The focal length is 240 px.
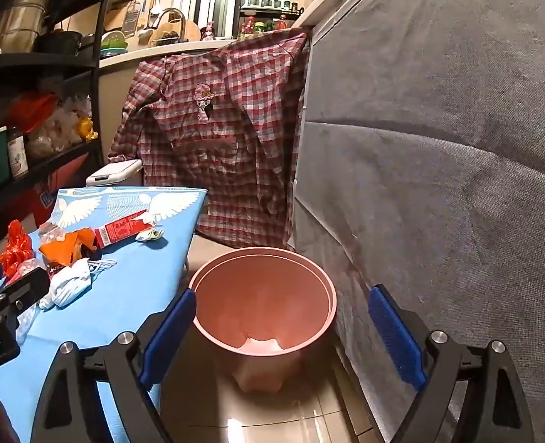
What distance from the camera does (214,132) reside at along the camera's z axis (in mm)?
772

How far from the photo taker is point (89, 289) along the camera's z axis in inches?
10.88

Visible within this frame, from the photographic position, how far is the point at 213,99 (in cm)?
72.2

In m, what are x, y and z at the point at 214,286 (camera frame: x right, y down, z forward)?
(-0.116, 0.128, 0.449)

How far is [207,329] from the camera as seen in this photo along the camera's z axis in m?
0.415

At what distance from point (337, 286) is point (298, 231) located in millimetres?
218

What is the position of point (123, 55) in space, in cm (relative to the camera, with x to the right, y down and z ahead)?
(-63.8, -70.3, 66.6)

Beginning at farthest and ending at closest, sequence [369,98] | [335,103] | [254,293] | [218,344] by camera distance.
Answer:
[254,293]
[335,103]
[218,344]
[369,98]

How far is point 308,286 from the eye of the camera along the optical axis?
45.7 cm

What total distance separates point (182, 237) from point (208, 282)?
0.098m

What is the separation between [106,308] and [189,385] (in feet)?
1.082

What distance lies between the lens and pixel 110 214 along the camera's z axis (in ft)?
1.651

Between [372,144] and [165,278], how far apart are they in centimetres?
33.2

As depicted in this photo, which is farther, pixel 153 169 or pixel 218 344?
pixel 153 169

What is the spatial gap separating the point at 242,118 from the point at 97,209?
1.627 feet

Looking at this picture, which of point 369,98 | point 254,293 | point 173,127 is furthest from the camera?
point 173,127

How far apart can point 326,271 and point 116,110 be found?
1028mm

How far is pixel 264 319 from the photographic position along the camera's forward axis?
0.546m

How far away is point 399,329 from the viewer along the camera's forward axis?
0.246 feet

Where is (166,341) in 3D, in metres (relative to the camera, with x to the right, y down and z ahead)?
(-0.041, 0.046, 0.077)

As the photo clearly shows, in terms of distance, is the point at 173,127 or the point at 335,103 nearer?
the point at 335,103

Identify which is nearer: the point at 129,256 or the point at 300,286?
the point at 129,256

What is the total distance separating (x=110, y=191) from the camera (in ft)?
1.866
